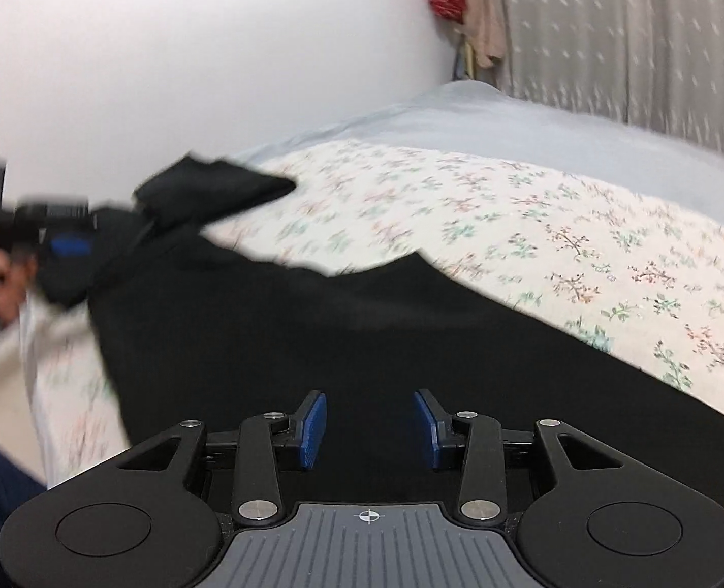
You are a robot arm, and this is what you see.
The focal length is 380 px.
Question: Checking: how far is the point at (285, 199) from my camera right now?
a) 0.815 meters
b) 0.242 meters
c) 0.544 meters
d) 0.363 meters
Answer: c

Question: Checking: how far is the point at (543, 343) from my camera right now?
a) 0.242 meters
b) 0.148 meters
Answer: a

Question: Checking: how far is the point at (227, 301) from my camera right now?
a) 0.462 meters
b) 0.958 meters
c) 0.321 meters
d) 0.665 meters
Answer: c

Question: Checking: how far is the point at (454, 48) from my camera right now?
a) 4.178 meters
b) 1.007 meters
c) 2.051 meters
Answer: c

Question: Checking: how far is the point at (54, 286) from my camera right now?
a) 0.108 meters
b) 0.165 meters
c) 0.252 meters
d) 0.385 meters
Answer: d

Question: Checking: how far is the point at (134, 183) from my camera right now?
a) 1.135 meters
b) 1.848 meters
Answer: a

